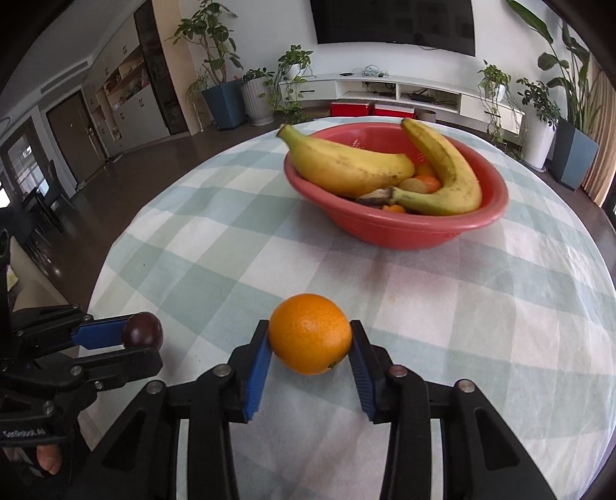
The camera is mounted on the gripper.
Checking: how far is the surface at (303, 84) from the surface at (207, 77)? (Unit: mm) About 1241 mm apart.
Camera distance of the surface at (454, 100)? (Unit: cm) I'd estimate 127.6 cm.
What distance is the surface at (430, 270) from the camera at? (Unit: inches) About 6.0 in from the camera.
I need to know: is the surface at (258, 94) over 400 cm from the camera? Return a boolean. False
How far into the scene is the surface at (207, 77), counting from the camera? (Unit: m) Its depth is about 1.790 m.
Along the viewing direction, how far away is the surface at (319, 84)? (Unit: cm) Roughly 151.3 cm.
